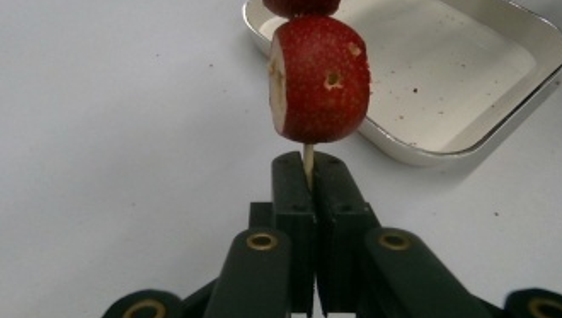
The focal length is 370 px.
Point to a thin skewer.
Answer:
(309, 162)

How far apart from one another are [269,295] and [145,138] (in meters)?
0.140

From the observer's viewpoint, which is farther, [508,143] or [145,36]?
[145,36]

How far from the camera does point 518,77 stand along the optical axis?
220mm

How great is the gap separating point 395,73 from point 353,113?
153mm

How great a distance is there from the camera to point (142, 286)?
135 mm

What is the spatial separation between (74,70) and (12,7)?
0.259 ft

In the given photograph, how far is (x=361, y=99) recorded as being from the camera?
0.242ft

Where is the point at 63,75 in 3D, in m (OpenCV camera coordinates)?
(-0.118, -0.046, 0.195)

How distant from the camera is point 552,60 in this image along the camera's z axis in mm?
221

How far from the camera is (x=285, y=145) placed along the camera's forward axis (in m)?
0.180

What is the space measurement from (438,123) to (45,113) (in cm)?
20.0

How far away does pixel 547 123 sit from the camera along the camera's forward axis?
0.204m

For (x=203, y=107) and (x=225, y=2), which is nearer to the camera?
(x=203, y=107)

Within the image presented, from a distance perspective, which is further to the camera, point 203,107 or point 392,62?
point 392,62

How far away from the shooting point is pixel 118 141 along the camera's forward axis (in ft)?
0.564

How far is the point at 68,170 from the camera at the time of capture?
16.1 cm

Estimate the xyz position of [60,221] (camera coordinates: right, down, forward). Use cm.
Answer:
(-9.1, 2.6, 14.6)
